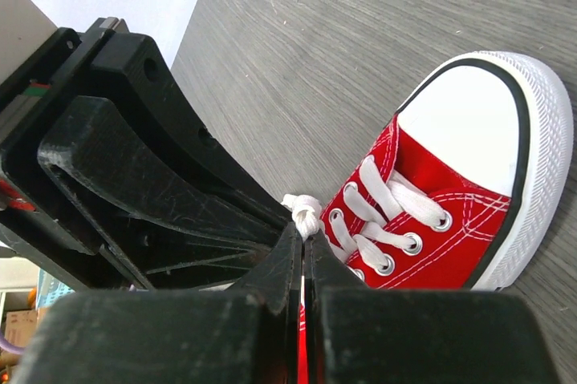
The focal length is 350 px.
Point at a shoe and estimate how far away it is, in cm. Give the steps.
Position in the image: (437, 212)
Endpoints: (394, 114), (524, 266)
Apparent span = √((524 - 394)² + (266 - 114)²) = 200 px
Real span ≈ 8.9 cm
Depth = focal length · real span / apparent span = 350 · 8.9 / 200 = 15.6 cm
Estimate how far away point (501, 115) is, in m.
0.133
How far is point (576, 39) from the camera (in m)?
0.155
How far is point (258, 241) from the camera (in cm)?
14.0
